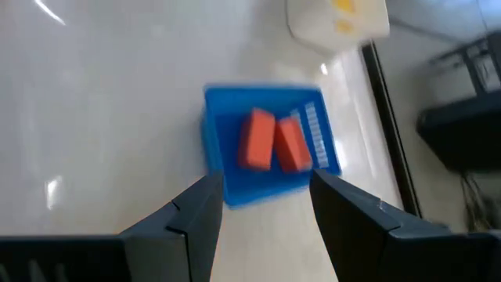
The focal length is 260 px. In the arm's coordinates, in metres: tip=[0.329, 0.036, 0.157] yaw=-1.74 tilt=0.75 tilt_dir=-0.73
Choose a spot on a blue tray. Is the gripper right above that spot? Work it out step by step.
Blue tray: at (296, 101)
Spot straight below the gripper: (185, 194)
Gap right in the image: about 0.123 m
Gap up in the image: about 0.114 m
Image right, in the arm's axes = (cos(yaw), sin(yaw)) = (cos(-1.74), sin(-1.74)) = (-0.168, -0.986)
Image up, in the arm's axes = (-sin(yaw), cos(yaw)) = (0.986, -0.168)
Move = gap right * image right + gap up * image up = 0.123 * (-0.168, -0.986) + 0.114 * (0.986, -0.168) = (0.092, -0.140) m
New position = tip + move = (0.329, 0.036) + (0.092, -0.140) = (0.421, -0.104) m
Length of the move = sqrt(0.092^2 + (-0.140)^2) = 0.168 m
Lined up (within 0.02 m)? 0.168 >= 0.02, so no
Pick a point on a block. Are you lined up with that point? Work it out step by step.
Block: at (258, 128)
Spot straight below the gripper: (185, 194)
Gap right in the image: about 0.072 m
Gap up in the image: about 0.074 m
Image right, in the arm's axes = (cos(yaw), sin(yaw)) = (cos(-1.74), sin(-1.74)) = (-0.168, -0.986)
Image up, in the arm's axes = (-sin(yaw), cos(yaw)) = (0.986, -0.168)
Move = gap right * image right + gap up * image up = 0.072 * (-0.168, -0.986) + 0.074 * (0.986, -0.168) = (0.061, -0.083) m
New position = tip + move = (0.329, 0.036) + (0.061, -0.083) = (0.390, -0.047) m
Length of the move = sqrt(0.061^2 + (-0.083)^2) = 0.103 m
Lined up (within 0.02 m)? 0.103 >= 0.02, so no
